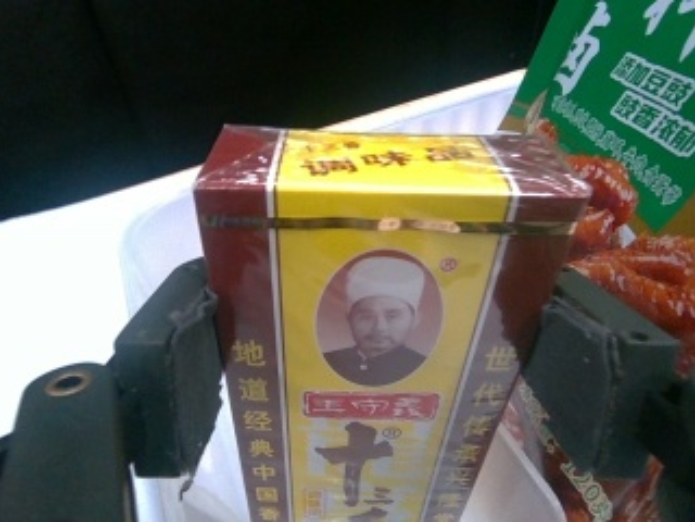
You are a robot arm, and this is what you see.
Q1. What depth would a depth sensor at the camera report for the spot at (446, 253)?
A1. 6.8 cm.

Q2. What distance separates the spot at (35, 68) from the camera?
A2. 89.6 cm.

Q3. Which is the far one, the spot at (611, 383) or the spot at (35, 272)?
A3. The spot at (35, 272).

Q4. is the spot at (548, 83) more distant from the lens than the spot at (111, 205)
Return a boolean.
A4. False

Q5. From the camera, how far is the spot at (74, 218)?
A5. 32.1 cm.

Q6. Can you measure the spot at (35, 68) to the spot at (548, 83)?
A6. 104.9 cm.

